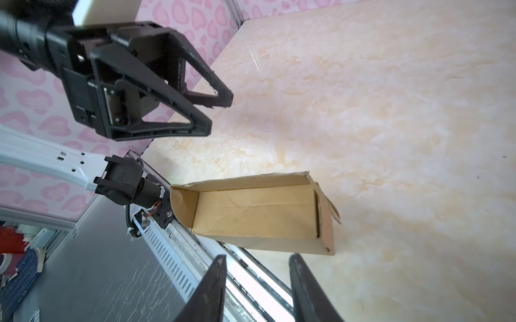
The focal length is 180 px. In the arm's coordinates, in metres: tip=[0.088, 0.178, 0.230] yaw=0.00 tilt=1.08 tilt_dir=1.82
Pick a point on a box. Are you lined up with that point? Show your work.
Box: pixel (273, 211)
Spot straight below the gripper: (320, 278)
Gap right in the picture ≈ -0.016 m
Gap up in the picture ≈ 0.051 m
Picture right, in the arm's axes = (cos(yaw), sin(yaw)) = (cos(0.00), sin(0.00)) = (1.000, 0.000)
Picture up, in the arm's axes = (-sin(yaw), cos(yaw)) = (0.000, 1.000)
Move = gap right × picture right + gap up × picture up = -0.016 × (1.000, 0.000) + 0.051 × (0.000, 1.000) = (-0.016, 0.051) m
New position = tip + move = (0.088, 0.178) + (-0.016, 0.051) = (0.072, 0.229) m
Distance to move = √((-0.016)² + 0.051²) = 0.053 m
Lined up (within 0.02 m)? 0.053 ≥ 0.02, so no
